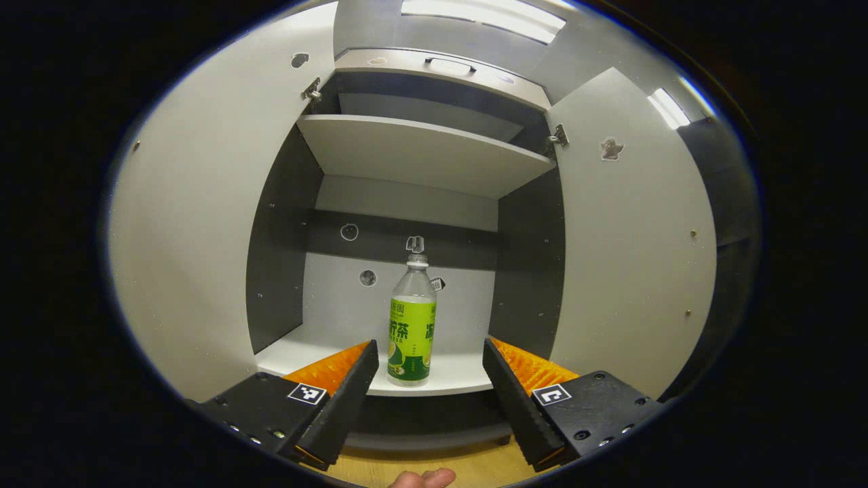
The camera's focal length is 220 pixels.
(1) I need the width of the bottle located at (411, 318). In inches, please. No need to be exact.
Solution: ~2 in
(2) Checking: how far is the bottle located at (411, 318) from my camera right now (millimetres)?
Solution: ~244 mm
